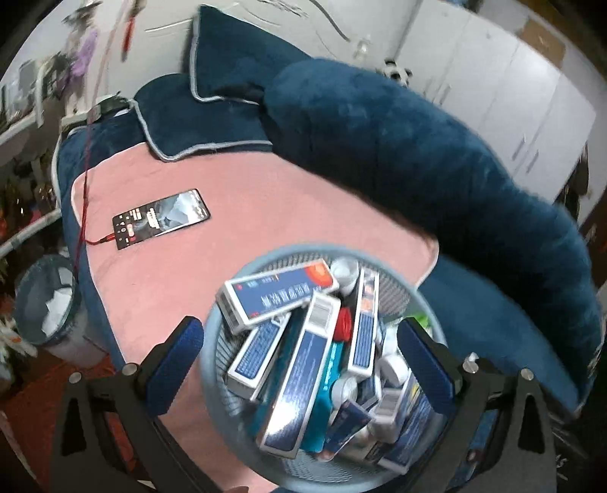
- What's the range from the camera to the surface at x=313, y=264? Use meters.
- 0.242 meters, roughly.
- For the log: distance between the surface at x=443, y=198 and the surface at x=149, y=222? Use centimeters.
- The distance is about 54.7 centimeters.
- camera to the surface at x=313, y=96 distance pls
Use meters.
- I'd say 0.482 meters.
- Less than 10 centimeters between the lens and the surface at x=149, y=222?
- no
